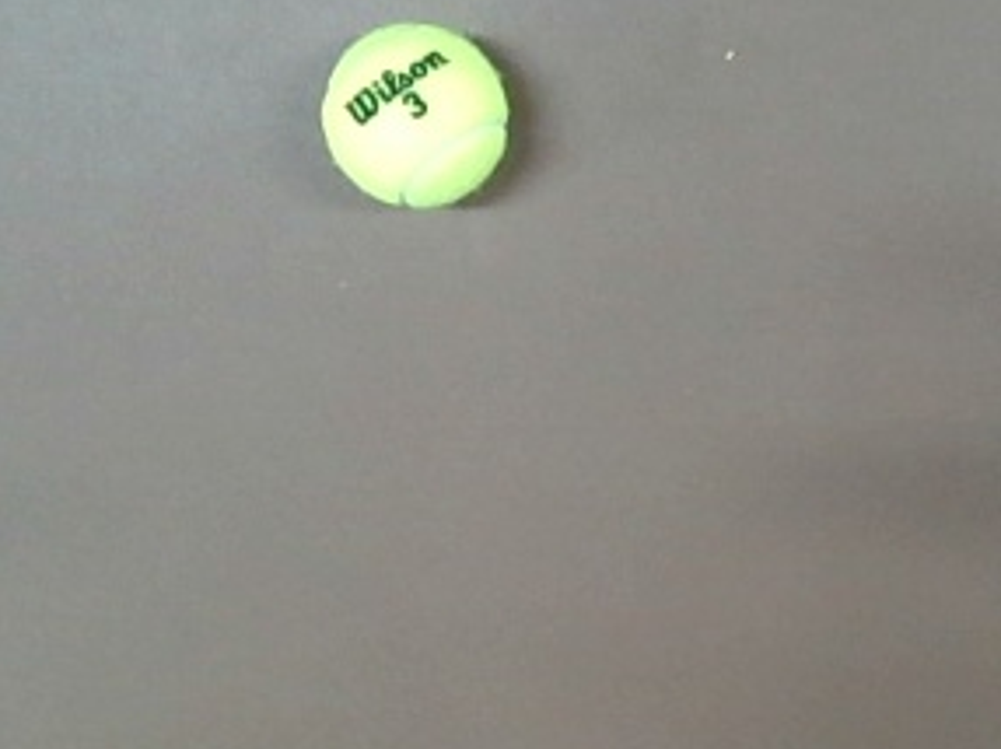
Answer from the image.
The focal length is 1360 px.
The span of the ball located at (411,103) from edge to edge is 0.07 m.
